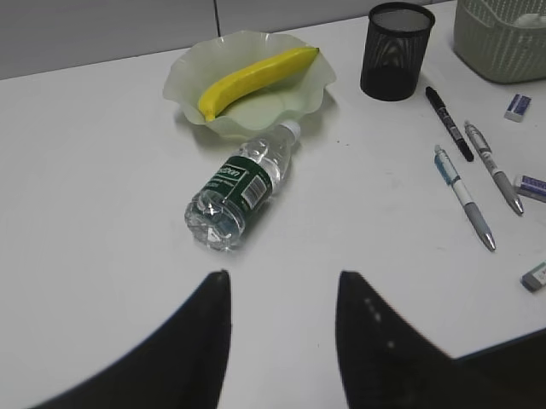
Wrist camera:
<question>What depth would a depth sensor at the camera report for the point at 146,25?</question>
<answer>Close to 64.2 cm.</answer>
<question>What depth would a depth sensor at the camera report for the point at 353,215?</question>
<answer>Close to 44.1 cm.</answer>
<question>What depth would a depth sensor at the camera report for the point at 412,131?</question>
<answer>Close to 52.7 cm.</answer>
